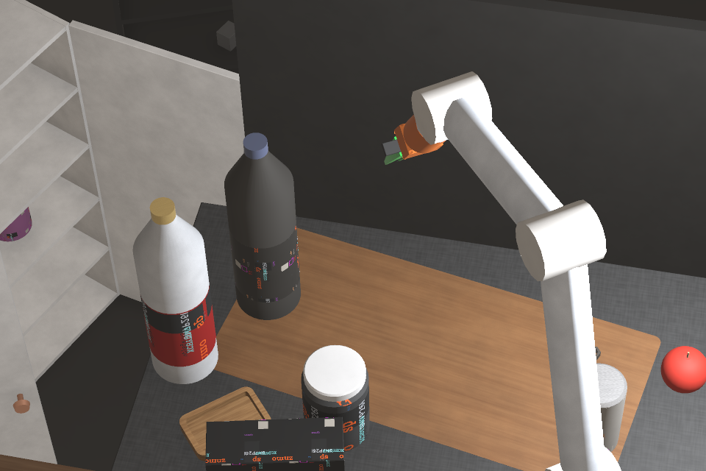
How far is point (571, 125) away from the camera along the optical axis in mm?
2713

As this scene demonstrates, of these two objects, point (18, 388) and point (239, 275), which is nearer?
point (239, 275)

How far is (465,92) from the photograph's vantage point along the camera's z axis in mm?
2164

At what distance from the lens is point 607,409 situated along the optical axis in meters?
2.240

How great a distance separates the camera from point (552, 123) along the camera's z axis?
2.718 m

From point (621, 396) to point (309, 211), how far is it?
0.886 m

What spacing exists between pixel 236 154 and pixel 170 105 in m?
0.137

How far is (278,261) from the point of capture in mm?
2383

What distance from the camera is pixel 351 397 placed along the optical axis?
2256mm

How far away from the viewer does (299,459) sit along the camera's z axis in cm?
222.7

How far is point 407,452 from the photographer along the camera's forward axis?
233.9 centimetres

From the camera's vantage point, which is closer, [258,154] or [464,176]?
[258,154]

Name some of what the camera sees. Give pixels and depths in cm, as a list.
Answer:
- bottle (176, 296): 226.3 cm

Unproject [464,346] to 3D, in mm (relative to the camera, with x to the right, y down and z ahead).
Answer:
(148, 147, 2441)

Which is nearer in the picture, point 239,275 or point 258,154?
point 258,154

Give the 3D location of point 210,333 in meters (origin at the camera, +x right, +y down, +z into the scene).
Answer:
(-0.184, 0.126, 2.368)

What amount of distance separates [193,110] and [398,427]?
2.922 ft

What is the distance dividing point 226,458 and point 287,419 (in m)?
0.092
